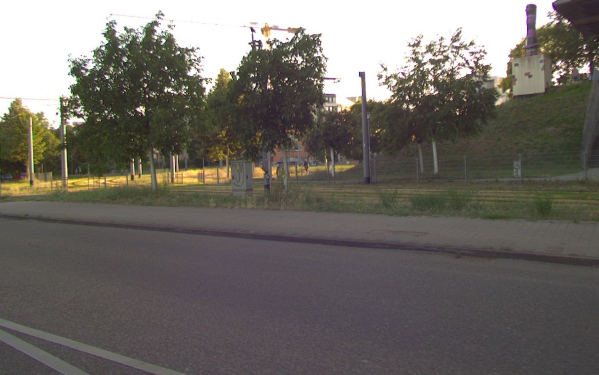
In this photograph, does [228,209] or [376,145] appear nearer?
[228,209]

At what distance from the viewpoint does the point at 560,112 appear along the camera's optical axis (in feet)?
117

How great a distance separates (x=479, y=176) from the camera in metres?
27.0

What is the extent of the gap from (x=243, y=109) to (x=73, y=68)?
7.57m

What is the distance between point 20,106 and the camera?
224 ft

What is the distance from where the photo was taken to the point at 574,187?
20840mm

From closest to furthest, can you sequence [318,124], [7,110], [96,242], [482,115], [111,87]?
[96,242] < [318,124] < [111,87] < [482,115] < [7,110]

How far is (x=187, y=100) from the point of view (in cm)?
2131

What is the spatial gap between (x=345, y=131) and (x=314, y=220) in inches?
822

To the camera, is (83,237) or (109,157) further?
(109,157)

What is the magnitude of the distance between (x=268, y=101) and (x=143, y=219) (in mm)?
5246

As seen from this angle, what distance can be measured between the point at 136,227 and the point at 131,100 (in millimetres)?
9346

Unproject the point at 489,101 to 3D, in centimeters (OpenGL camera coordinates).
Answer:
(986, 434, -2562)

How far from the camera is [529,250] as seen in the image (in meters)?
8.15

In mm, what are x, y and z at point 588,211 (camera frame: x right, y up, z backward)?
(7471, -599, -12955)

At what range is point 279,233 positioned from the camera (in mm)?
10824

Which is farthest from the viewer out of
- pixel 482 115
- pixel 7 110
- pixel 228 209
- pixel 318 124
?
pixel 7 110

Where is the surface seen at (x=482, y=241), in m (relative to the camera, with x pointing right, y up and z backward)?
(3.27, -0.93, -8.95)

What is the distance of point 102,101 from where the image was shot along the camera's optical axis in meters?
21.5

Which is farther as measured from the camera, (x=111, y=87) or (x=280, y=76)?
(x=111, y=87)

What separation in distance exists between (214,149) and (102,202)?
25.4m

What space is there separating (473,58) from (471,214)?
1796 centimetres

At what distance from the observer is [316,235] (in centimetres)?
1047
